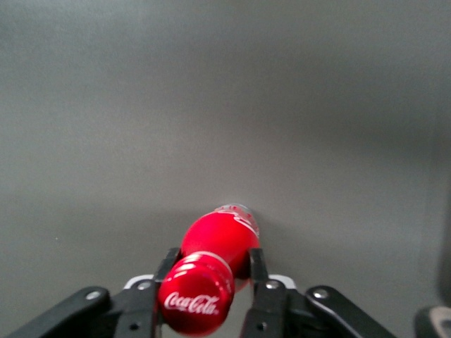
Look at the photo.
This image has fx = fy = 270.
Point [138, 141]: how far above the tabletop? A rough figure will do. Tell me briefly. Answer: Its height is 0 cm.
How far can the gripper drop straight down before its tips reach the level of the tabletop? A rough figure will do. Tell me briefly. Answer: The drop is 13 cm.
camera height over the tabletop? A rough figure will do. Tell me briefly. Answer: The camera is at 28 cm.
